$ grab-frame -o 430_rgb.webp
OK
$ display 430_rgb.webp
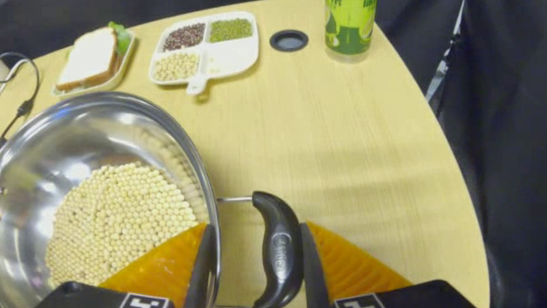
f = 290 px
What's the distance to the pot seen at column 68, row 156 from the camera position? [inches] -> 9.2 inches
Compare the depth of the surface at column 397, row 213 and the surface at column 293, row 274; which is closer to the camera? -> The surface at column 293, row 274
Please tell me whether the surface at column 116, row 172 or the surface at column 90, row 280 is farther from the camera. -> The surface at column 116, row 172
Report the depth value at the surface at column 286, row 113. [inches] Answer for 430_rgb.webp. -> 12.0 inches
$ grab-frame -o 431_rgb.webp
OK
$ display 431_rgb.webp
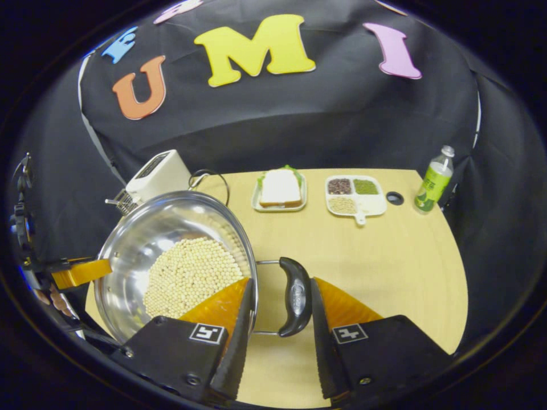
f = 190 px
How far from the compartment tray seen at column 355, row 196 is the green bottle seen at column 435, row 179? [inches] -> 8.8 inches
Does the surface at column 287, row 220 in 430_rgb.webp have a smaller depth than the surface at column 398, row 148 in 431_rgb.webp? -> Yes
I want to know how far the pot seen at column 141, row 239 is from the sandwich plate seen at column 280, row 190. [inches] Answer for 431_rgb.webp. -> 14.2 inches
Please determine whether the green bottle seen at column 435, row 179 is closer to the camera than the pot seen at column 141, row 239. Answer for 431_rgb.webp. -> No
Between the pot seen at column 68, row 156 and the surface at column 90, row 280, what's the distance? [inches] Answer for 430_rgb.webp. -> 5.6 inches
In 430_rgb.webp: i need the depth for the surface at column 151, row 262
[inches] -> 4.1 inches
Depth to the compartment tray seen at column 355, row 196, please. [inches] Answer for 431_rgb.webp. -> 17.9 inches
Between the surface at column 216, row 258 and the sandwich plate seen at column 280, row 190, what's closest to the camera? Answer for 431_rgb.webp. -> The surface at column 216, row 258
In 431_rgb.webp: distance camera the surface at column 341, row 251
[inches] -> 14.4 inches
